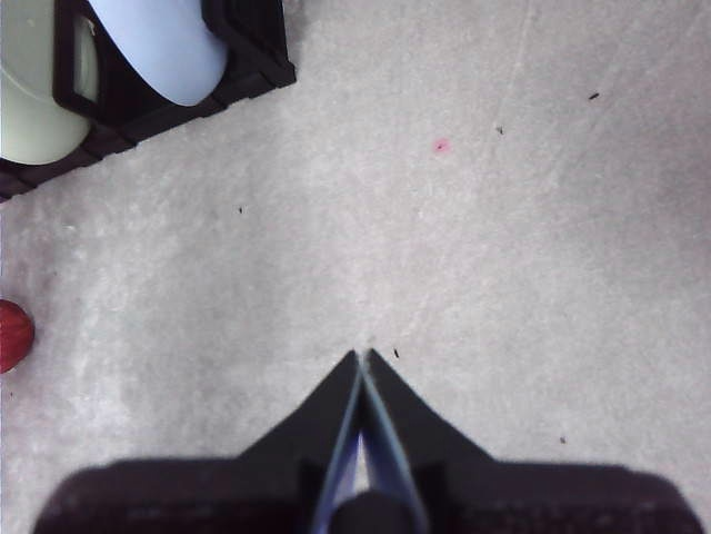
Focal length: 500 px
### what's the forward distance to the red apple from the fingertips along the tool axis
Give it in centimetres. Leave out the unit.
28.5

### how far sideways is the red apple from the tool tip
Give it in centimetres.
left by 31.0

